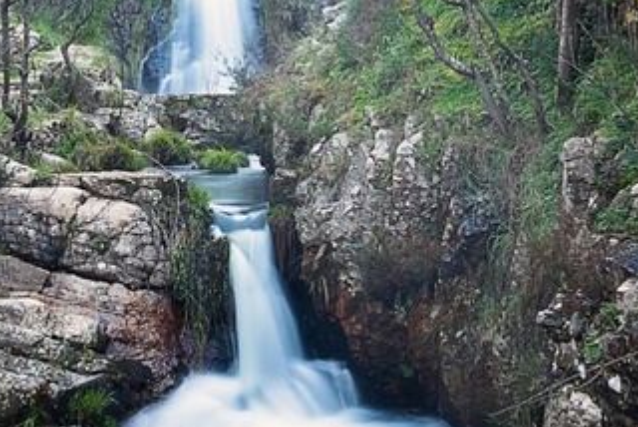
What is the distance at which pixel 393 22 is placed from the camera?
1281cm

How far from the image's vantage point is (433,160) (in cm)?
980

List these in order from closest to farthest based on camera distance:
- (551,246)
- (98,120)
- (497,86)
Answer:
(551,246) → (497,86) → (98,120)

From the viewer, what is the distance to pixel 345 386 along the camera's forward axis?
34.6 ft

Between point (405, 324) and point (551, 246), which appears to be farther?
point (405, 324)

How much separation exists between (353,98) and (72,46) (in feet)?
26.0

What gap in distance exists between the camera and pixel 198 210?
34.0ft

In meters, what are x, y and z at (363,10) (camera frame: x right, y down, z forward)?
(0.56, -2.62, 13.48)

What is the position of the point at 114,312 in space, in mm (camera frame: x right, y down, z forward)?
(-1873, 906, 9293)

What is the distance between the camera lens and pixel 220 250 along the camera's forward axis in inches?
414

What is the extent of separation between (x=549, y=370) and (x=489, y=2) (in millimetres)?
5671

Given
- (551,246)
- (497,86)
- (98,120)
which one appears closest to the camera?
(551,246)

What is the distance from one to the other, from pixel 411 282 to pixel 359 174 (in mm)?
1271

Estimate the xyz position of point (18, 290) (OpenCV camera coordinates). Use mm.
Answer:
(-2749, 706, 9200)

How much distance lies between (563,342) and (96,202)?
4758mm

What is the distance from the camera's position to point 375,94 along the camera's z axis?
1156 centimetres

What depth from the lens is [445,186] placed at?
962 centimetres

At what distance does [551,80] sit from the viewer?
9646 millimetres

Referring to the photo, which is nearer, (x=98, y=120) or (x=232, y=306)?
(x=232, y=306)

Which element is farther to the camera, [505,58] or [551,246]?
[505,58]

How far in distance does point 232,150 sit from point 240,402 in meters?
7.39

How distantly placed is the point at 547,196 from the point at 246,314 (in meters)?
3.59

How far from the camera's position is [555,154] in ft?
28.4
